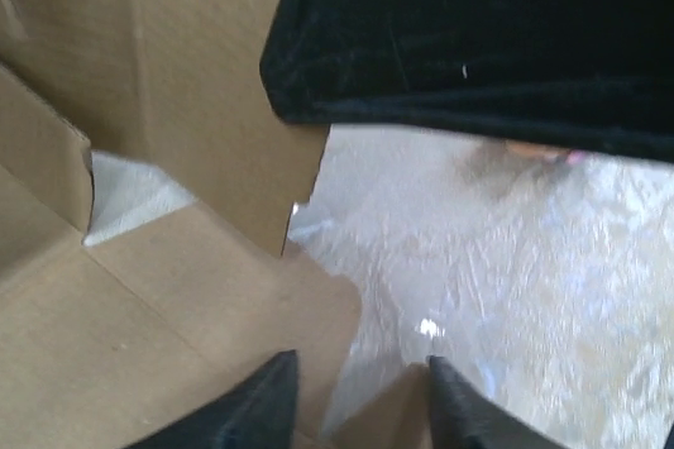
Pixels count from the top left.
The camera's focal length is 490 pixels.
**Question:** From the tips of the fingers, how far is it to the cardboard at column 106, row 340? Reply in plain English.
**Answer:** Straight-line range from the fingertips to the cardboard at column 106, row 340: 73 millimeters.

